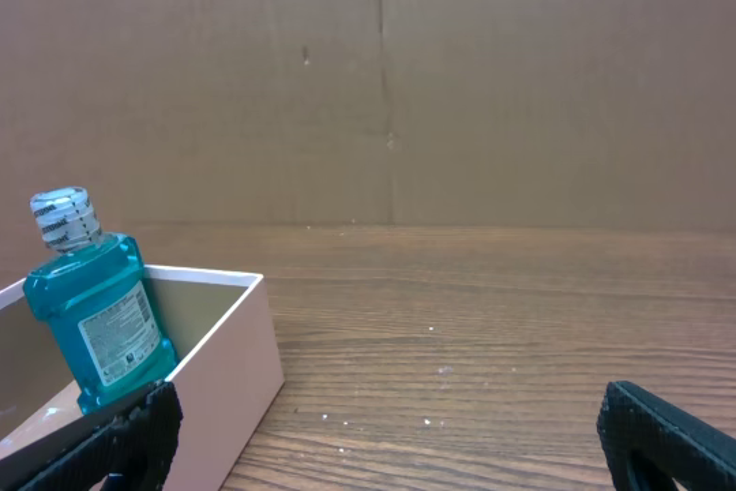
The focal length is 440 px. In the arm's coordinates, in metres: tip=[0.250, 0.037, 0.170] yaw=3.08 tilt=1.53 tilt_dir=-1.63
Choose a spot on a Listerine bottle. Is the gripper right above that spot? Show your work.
Listerine bottle: at (92, 321)
Going straight down, the gripper lands: below the image
Offset right in the image ≈ -0.202 m
Offset up in the image ≈ 0.167 m
Image right, in the arm's axes = (cos(yaw), sin(yaw)) = (cos(3.08), sin(3.08)) = (-0.998, 0.062)
Image up, in the arm's axes = (-sin(yaw), cos(yaw)) = (-0.062, -0.998)
Move = offset right × image right + offset up × image up = -0.202 × (-0.998, 0.062) + 0.167 × (-0.062, -0.998) = (0.191, -0.179) m
Target = tip + move = (0.250, 0.037) + (0.191, -0.179) = (0.441, -0.142) m
Distance to move = √(0.191² + (-0.179)²) = 0.262 m
Lined up (within 0.02 m)? 0.262 ≥ 0.02, so no
